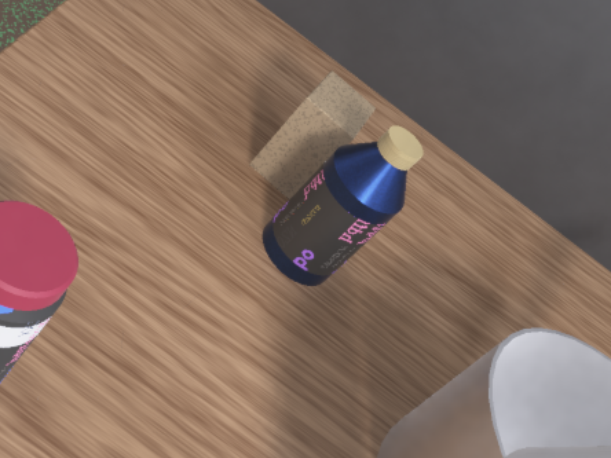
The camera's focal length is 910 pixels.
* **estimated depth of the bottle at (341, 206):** 0.654 m.
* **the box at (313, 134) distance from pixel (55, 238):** 0.324 m.
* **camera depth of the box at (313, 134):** 0.723 m.
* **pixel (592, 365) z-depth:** 0.674 m.
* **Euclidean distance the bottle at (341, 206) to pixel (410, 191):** 0.242 m.
